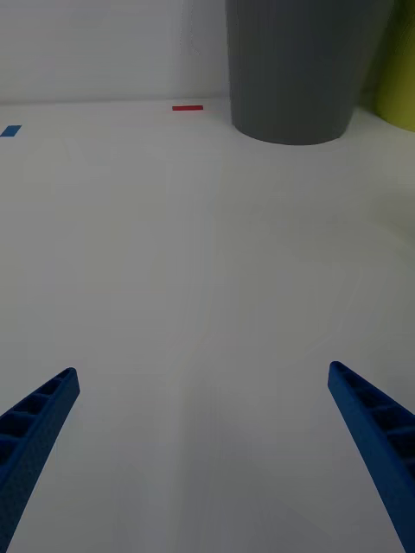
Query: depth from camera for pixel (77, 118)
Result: 477 mm.
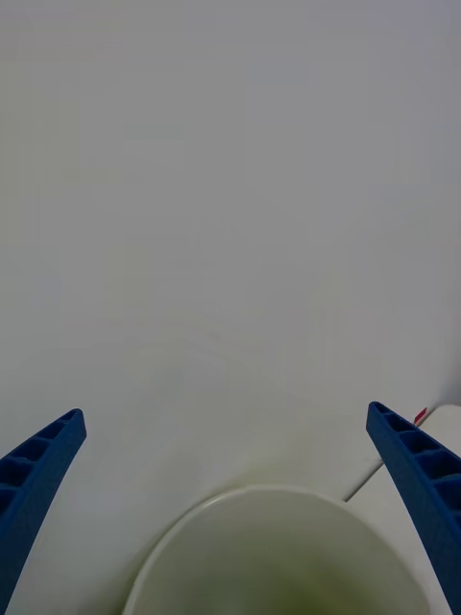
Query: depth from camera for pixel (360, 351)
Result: 419 mm.
